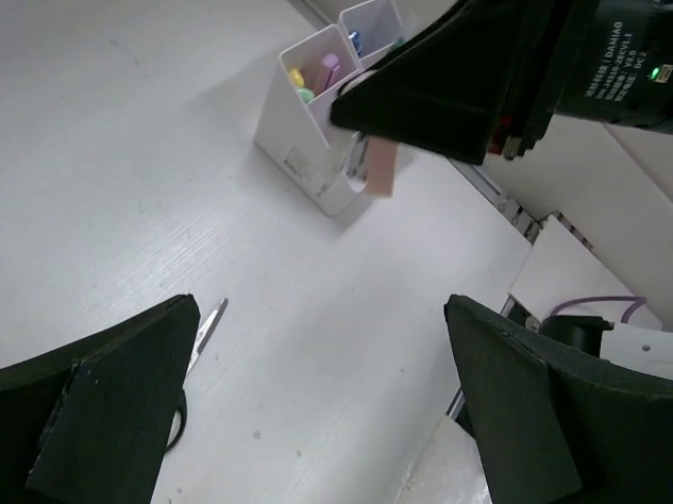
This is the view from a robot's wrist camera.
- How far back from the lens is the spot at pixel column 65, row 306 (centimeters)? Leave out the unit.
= 37.2
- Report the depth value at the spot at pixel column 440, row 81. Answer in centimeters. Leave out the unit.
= 17.9
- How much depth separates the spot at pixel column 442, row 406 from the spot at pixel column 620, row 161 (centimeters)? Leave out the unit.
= 10.1
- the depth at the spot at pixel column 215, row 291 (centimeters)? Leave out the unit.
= 42.9
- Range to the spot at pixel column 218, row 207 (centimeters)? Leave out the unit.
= 46.3
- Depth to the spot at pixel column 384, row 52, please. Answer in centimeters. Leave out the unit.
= 50.2
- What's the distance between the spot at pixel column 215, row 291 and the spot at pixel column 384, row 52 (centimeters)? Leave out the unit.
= 34.4
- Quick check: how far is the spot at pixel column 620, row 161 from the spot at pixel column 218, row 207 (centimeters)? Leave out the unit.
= 55.5
